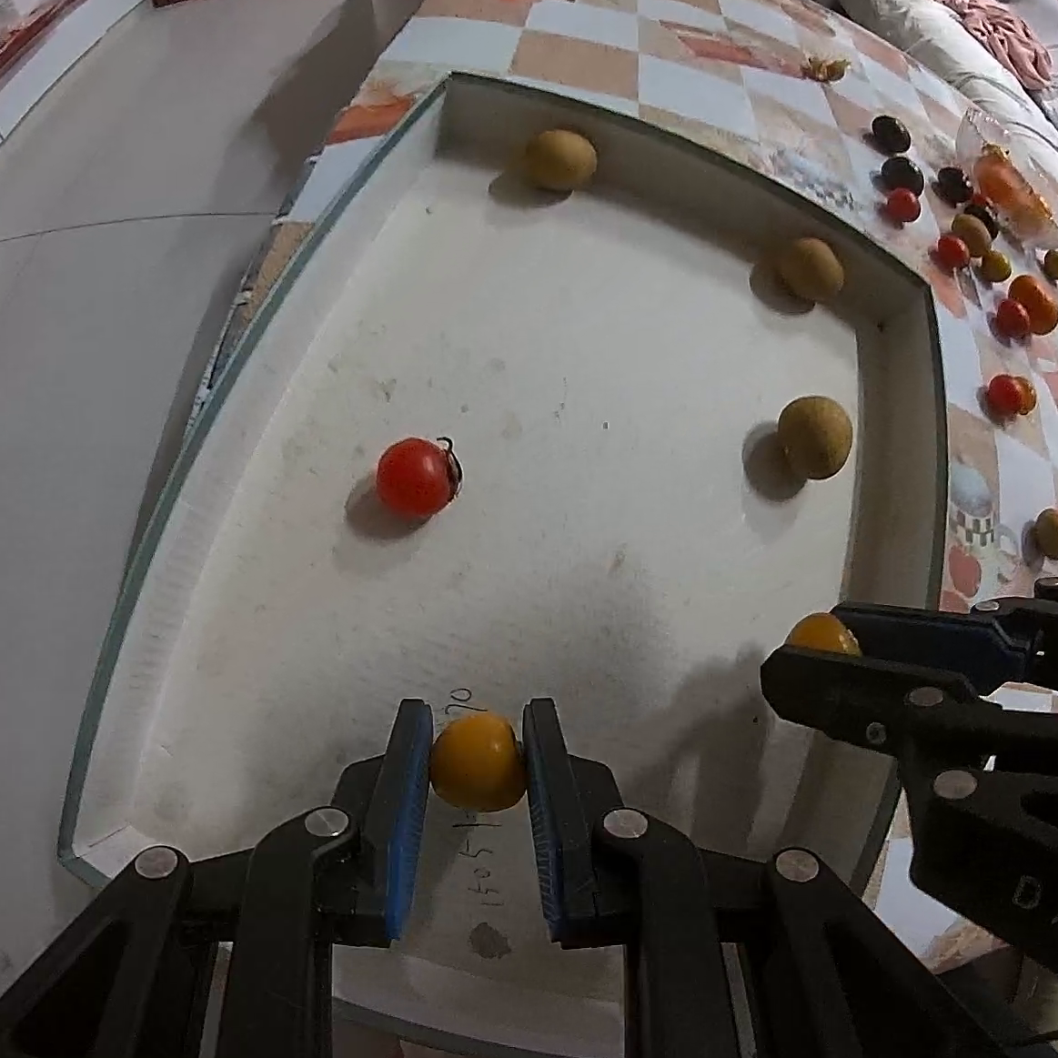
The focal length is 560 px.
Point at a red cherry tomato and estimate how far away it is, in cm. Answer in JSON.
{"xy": [419, 473], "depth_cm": 14.0}
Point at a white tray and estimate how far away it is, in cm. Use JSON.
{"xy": [607, 358], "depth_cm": 16.8}
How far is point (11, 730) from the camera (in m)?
0.667
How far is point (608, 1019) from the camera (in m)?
0.127
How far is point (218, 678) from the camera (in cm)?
14.7
